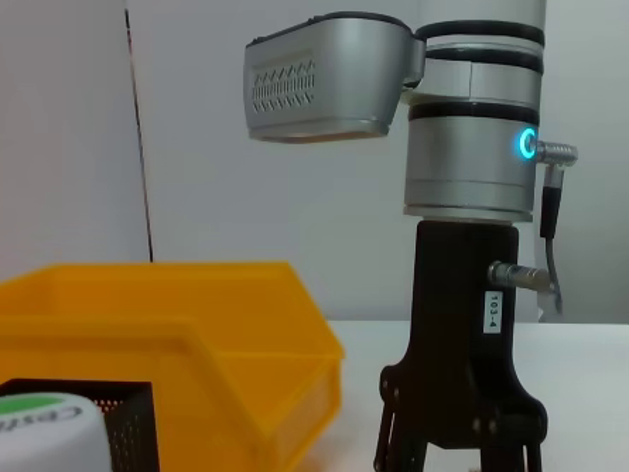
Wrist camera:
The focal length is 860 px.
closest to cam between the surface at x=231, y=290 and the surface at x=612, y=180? The surface at x=231, y=290.
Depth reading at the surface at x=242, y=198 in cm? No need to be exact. 90 centimetres.
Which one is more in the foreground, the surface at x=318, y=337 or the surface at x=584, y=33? The surface at x=318, y=337.
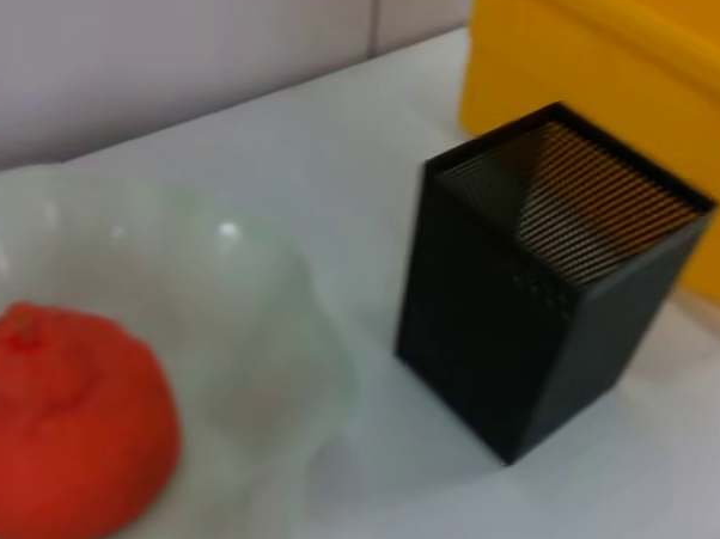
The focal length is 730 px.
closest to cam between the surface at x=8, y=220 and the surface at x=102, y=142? The surface at x=8, y=220.
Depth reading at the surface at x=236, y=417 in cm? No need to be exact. 29 centimetres.
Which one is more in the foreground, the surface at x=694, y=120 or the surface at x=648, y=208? The surface at x=648, y=208.
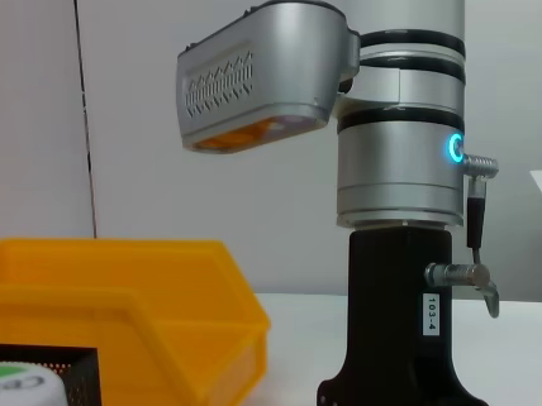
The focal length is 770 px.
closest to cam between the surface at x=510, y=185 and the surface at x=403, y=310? The surface at x=403, y=310.
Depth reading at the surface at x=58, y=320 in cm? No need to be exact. 45 centimetres.
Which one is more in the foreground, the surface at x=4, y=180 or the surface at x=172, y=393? The surface at x=172, y=393.
